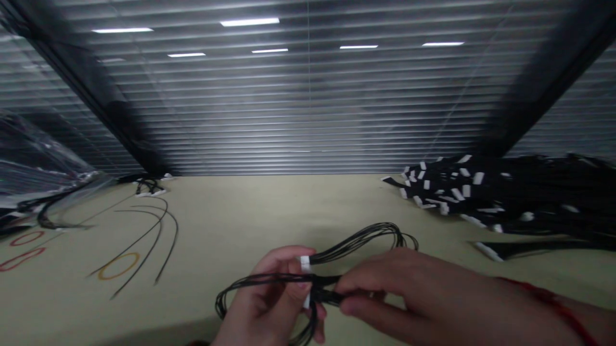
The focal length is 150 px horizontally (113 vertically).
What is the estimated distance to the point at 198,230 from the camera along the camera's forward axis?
295 millimetres

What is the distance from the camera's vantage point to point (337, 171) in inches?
19.77

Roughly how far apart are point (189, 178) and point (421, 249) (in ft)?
2.073

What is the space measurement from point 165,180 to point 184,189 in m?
0.110

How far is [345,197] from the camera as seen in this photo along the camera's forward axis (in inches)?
14.81

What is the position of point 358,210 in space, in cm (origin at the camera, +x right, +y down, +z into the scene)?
(12.5, 10.4, 32.9)

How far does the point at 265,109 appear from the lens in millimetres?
464

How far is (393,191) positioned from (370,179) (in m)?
0.082

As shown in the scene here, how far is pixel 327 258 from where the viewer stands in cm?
15.3

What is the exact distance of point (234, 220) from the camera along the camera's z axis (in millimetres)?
313

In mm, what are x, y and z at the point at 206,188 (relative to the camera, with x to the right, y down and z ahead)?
(-268, 53, 438)

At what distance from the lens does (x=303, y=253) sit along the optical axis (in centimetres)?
15.3

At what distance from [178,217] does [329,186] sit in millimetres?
364

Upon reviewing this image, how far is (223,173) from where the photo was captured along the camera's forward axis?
0.538 metres

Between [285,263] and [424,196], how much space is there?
34.7 cm

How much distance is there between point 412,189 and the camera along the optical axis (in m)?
0.375

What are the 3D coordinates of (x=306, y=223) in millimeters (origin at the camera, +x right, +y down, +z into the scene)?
(13, 127, 296)
